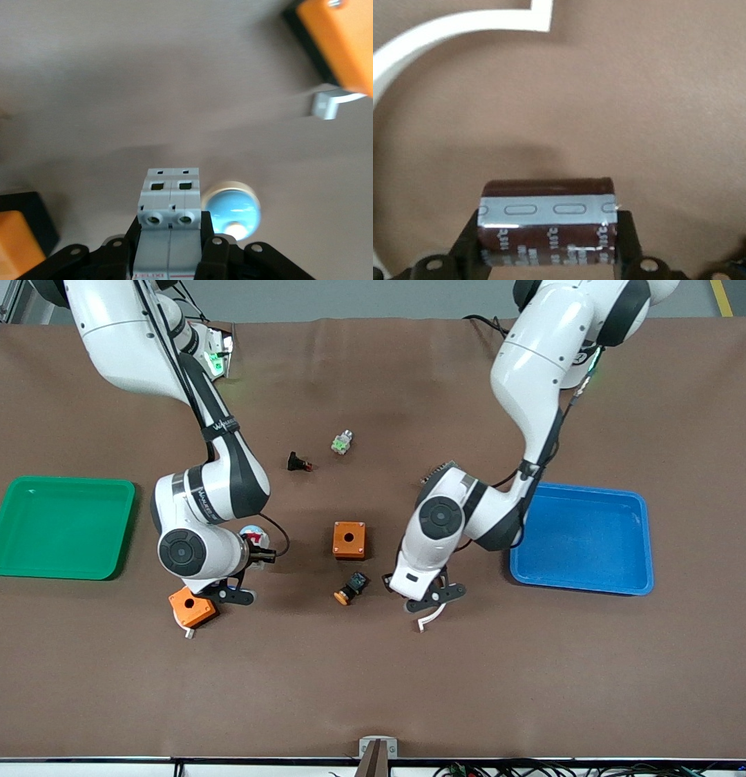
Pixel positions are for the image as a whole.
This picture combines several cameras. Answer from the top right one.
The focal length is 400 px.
<question>Planning a pinch grasp: is the capacitor near [547, 218] narrower than the 6 cm finger gap? True or false?</question>
<answer>True.</answer>
<question>Report the longest visible dimension of the capacitor near [547, 218]. I need it in centimetres.</question>
<answer>4.7 cm.</answer>
